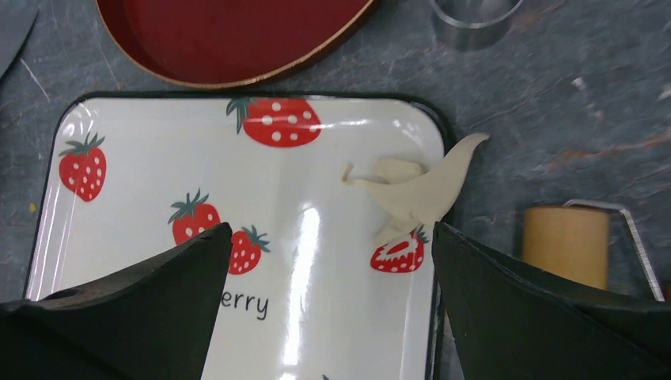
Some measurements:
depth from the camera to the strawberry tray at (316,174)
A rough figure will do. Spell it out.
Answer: Ten inches
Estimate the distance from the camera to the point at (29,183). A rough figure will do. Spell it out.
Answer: Thirteen inches
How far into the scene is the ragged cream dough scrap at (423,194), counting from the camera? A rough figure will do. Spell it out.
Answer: Nine inches
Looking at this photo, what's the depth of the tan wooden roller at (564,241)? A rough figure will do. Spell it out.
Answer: Seven inches
